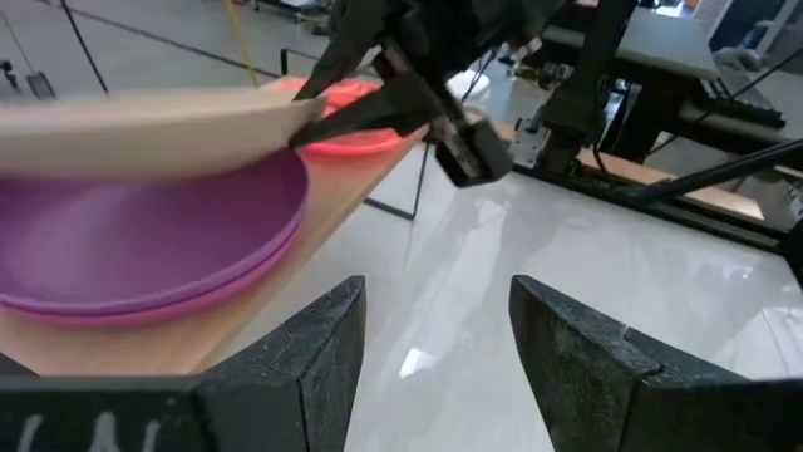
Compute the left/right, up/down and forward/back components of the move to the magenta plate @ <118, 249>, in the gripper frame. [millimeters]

left by 193 millimetres, down by 44 millimetres, forward by 139 millimetres

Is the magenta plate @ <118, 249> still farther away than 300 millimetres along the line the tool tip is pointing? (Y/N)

N

